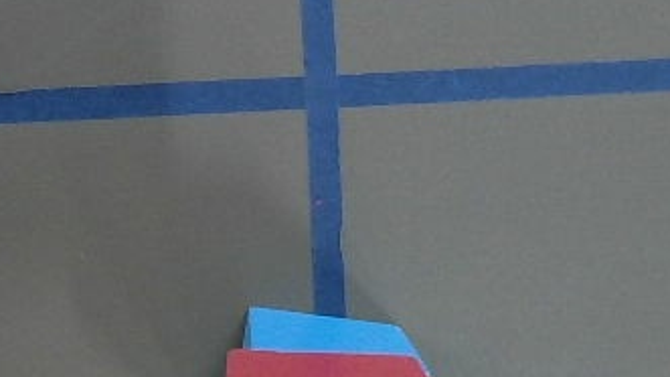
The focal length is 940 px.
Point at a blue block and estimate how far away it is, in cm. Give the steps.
Location: (274, 329)
Edges: (248, 326), (416, 350)
Size in pixels = √((416 - 248)² + (350 - 326)²) = 170 px
Actual size ≈ 4.9 cm
Depth = focal length × actual size / size in pixels = 940 × 4.9 / 170 = 27.1 cm
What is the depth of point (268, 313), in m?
0.29
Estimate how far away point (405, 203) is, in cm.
28.9
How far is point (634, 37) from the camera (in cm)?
28.7
